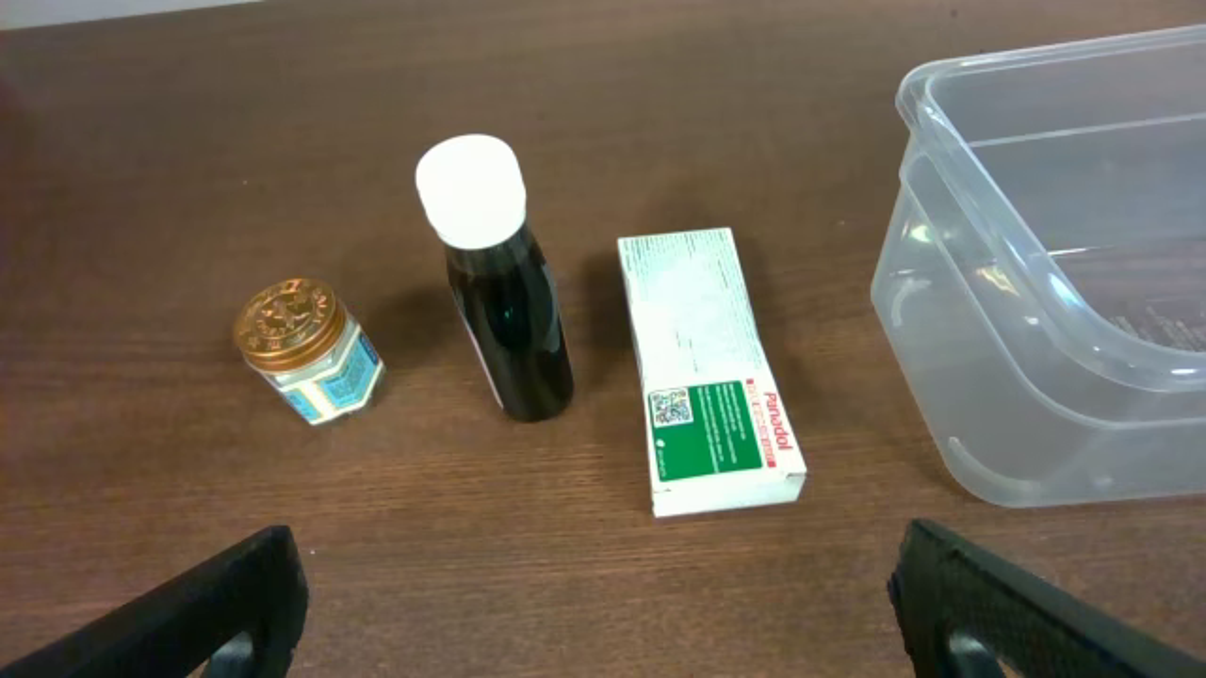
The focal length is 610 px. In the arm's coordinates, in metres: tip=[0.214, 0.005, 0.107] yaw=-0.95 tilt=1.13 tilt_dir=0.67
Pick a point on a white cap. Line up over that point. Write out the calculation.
White cap: at (466, 172)
Spot straight below the gripper: below the picture
Gap right in the picture: about -0.040 m
Gap up in the picture: about 0.114 m
Picture right, in the arm's axes = (cos(yaw), sin(yaw)) = (cos(-0.95), sin(-0.95)) = (0.582, -0.813)
Picture up, in the arm's axes = (-sin(yaw), cos(yaw)) = (0.813, 0.582)
Move = gap right * picture right + gap up * picture up = -0.040 * (0.582, -0.813) + 0.114 * (0.813, 0.582) = (0.069, 0.099) m
New position = tip + move = (0.214, 0.005) + (0.069, 0.099) = (0.283, 0.104) m
Distance to move = sqrt(0.069^2 + 0.099^2) = 0.121 m
Lined up before moving (within 0.02 m)? 0.121 >= 0.02, so no
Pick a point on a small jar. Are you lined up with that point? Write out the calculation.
Small jar: at (304, 345)
Spot straight below the gripper: below the picture
Gap right in the picture: about -0.117 m
Gap up in the picture: about 0.103 m
Picture right, in the arm's axes = (cos(yaw), sin(yaw)) = (cos(-0.95), sin(-0.95)) = (0.582, -0.813)
Picture up, in the arm's axes = (-sin(yaw), cos(yaw)) = (0.813, 0.582)
Move = gap right * picture right + gap up * picture up = -0.117 * (0.582, -0.813) + 0.103 * (0.813, 0.582) = (0.016, 0.155) m
New position = tip + move = (0.214, 0.005) + (0.016, 0.155) = (0.230, 0.160) m
Distance to move = sqrt(0.016^2 + 0.155^2) = 0.156 m
Lined up (within 0.02 m)? 0.156 >= 0.02, so no
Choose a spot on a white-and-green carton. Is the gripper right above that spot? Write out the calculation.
White-and-green carton: at (726, 460)
Spot straight below the gripper: below the picture
Gap right in the picture: about 0.033 m
Gap up in the picture: about 0.062 m
Picture right, in the arm's axes = (cos(yaw), sin(yaw)) = (cos(-0.95), sin(-0.95)) = (0.582, -0.813)
Picture up, in the arm's axes = (-sin(yaw), cos(yaw)) = (0.813, 0.582)
Move = gap right * picture right + gap up * picture up = 0.033 * (0.582, -0.813) + 0.062 * (0.813, 0.582) = (0.070, 0.009) m
New position = tip + move = (0.214, 0.005) + (0.070, 0.009) = (0.284, 0.014) m
Distance to move = sqrt(0.070^2 + 0.009^2) = 0.071 m
Lined up (within 0.02 m)? 0.071 >= 0.02, so no
